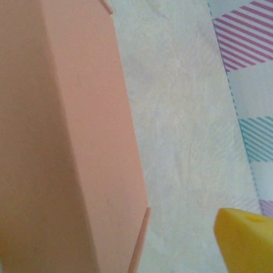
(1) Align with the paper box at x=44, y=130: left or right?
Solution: From what I can see, left.
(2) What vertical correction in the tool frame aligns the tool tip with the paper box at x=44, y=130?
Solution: Move 0.043 m up.
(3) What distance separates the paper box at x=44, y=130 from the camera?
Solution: The depth is 0.071 m.
